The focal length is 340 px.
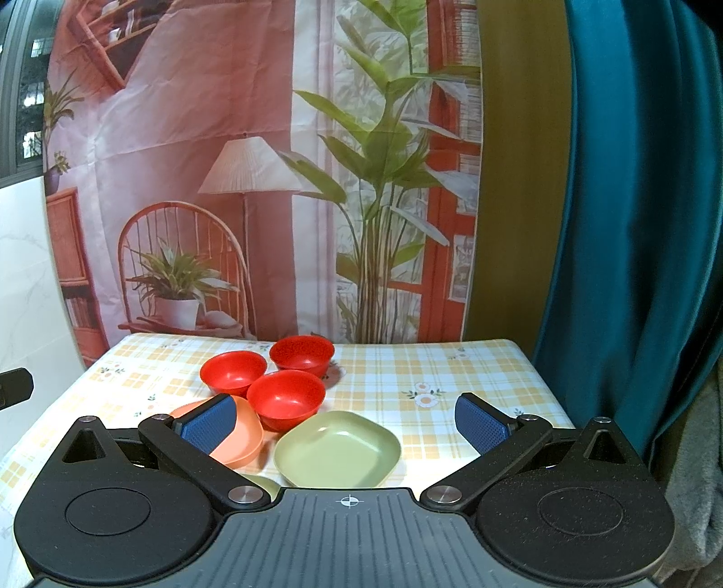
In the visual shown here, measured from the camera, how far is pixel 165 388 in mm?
572

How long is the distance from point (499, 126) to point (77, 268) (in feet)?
4.032

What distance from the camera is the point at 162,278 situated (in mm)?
802

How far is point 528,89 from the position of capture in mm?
547

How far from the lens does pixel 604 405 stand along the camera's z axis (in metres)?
0.387

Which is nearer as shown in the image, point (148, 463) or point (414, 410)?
point (148, 463)

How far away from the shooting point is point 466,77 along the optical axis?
539 millimetres

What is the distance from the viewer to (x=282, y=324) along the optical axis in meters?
0.833

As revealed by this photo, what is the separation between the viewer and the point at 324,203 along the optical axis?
0.692 metres

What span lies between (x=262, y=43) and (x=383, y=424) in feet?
2.623

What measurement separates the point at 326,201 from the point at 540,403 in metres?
0.584

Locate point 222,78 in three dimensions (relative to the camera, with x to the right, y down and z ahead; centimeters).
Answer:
(-27.8, -52.9, 57.9)

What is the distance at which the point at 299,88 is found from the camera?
58.6 centimetres

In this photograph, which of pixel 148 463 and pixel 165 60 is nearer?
pixel 148 463

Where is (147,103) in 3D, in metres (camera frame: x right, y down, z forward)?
(-0.493, -0.525, 0.604)

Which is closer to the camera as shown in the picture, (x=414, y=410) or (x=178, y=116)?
(x=414, y=410)

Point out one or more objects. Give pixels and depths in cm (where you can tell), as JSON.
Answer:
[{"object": "printed backdrop", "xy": [226, 181], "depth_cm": 68.4}, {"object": "green square plate", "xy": [338, 449], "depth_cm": 45.2}, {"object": "yellow checked cloth", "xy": [407, 367], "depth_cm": 65.4}, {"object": "teal curtain", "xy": [633, 226]}, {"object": "orange square plate", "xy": [242, 441], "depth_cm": 46.4}]

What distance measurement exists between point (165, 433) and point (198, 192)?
2.497 ft
